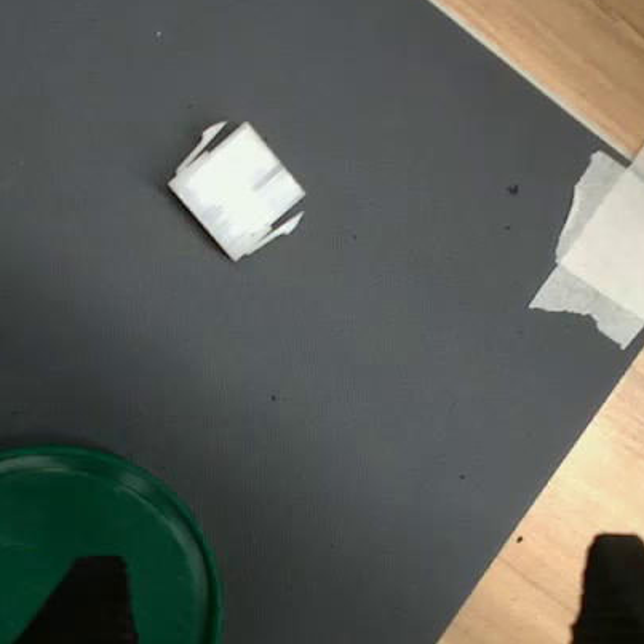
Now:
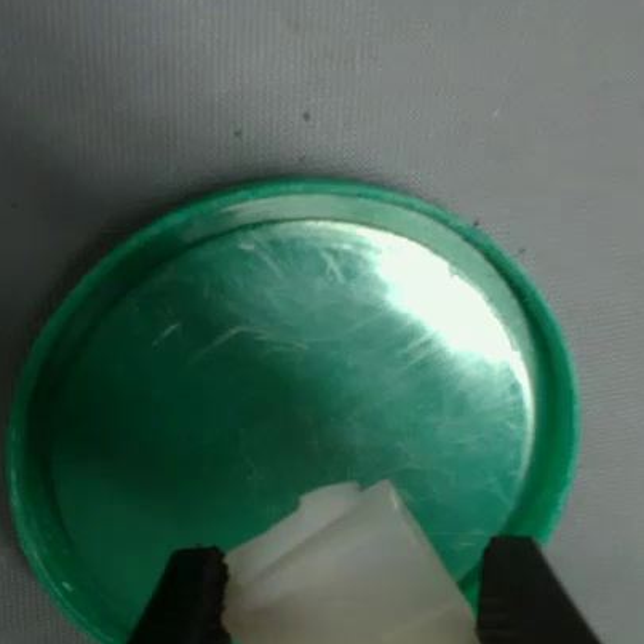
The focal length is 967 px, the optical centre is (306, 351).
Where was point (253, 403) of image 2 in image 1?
[9, 586]
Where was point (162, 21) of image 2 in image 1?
out of view
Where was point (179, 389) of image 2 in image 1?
out of view
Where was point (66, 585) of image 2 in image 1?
out of view
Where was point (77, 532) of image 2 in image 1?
out of view
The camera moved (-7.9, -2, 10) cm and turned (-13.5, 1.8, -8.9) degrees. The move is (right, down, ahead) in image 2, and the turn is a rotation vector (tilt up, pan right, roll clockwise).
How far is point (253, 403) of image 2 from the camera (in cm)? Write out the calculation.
Match in image 1: (9, 586)
Lens distortion: small
With the camera's turn undone = (9, 586) rotated by (13.5, -1.8, 8.9) degrees = (-32, 306)
Disparity in x = -32 - 253 = -285 px
Pixels from centre = -32 - 306 = -338 px
Depth = (focal length · move right - pixels from centre · move ahead) / disparity = (967 · (-7.9) - (-338) · 10) / (-285) = (-7639.3 - (-3380)) / (-285) = -4259.3 / (-285) = 14.9 cm
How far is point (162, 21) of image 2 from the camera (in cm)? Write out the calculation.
Match in image 1: out of view, so can't triangulate
Depth ≈ 13.2 cm
